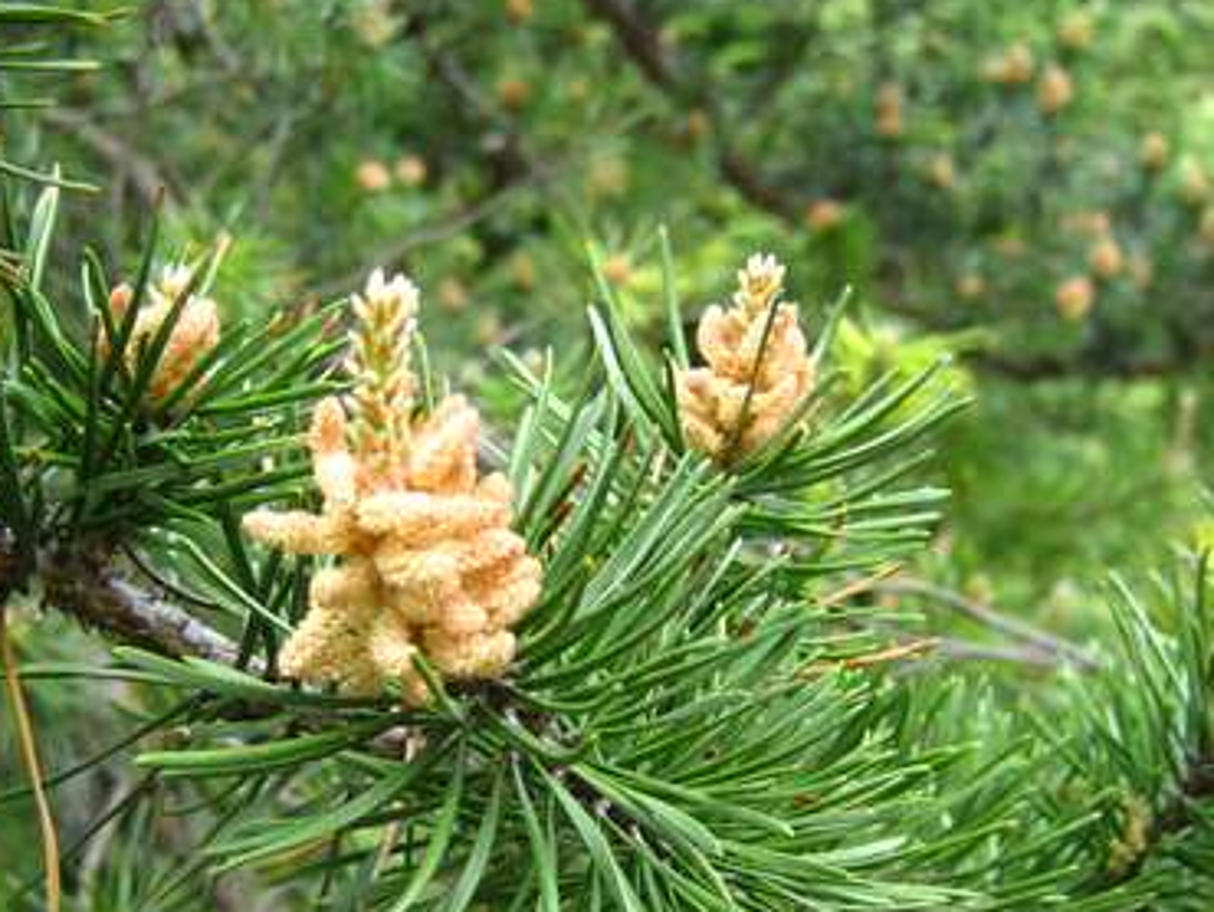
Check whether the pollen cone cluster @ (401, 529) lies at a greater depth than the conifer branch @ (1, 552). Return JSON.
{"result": false}
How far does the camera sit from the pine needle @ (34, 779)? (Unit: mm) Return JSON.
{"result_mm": 323}
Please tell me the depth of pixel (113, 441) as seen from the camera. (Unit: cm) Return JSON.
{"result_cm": 31.5}
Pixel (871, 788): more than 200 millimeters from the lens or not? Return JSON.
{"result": true}
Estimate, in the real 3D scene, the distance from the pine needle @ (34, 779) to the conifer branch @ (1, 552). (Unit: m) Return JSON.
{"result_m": 0.027}
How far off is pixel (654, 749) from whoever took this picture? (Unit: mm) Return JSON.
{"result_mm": 312}
